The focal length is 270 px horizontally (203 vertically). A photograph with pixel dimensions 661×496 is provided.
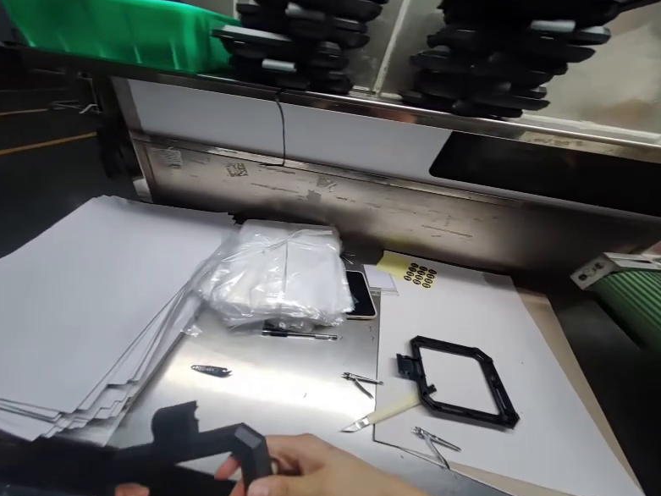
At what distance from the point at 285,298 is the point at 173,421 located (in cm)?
25.6

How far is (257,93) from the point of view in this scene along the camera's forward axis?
12.32 inches

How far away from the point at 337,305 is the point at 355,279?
0.463 feet

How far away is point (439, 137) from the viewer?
48.7 cm

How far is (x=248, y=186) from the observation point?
610 millimetres

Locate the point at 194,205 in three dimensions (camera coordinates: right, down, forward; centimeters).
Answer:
(-35.9, -15.1, 67.1)

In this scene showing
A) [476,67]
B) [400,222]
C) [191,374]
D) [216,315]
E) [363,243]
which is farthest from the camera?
[363,243]

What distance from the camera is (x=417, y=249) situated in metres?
0.695

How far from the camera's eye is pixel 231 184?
0.612 meters

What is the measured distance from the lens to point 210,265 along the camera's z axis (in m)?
0.510

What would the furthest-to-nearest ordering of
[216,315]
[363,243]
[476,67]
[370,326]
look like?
[363,243] → [370,326] → [216,315] → [476,67]

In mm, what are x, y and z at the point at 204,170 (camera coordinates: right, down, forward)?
(-290, -238, 585)

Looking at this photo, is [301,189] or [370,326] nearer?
[370,326]

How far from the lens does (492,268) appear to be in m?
0.713

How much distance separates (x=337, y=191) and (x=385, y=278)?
282 mm

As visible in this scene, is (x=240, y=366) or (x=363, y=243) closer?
(x=240, y=366)

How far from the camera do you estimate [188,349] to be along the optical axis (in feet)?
1.321

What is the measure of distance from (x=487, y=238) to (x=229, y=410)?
663 mm

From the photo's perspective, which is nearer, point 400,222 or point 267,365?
point 267,365

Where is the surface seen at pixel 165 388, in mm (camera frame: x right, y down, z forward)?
(-223, 252, 344)

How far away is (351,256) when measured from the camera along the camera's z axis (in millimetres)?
668

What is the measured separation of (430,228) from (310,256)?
30.0 centimetres

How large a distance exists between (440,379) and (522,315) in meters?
0.305
